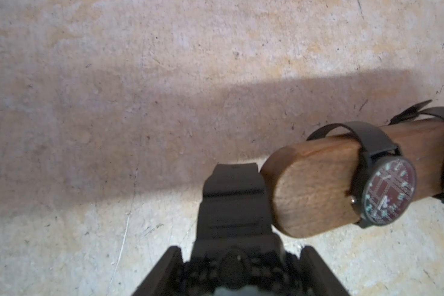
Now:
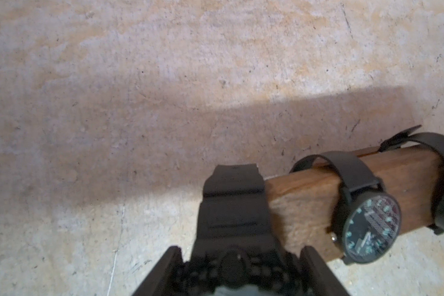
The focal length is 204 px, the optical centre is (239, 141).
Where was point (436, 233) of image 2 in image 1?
[443, 202]
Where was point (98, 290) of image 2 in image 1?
[110, 250]
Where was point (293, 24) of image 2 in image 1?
[306, 1]
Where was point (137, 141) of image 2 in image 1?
[151, 106]
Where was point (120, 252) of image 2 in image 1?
[132, 214]
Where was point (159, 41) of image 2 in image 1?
[173, 8]
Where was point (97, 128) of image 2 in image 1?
[110, 91]
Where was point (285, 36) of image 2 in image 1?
[298, 12]
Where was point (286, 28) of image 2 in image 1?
[299, 4]
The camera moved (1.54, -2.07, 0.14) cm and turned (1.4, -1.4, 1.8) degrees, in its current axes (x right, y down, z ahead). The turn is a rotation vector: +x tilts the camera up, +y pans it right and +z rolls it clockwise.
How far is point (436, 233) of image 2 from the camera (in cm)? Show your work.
In image 1: (443, 202)
Lens distortion: small, but non-square pixels can throw off triangulation
Estimated depth: about 14.0 cm
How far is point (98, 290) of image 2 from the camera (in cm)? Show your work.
In image 1: (110, 250)
Lens distortion: small, but non-square pixels can throw off triangulation
Estimated depth: about 15.6 cm
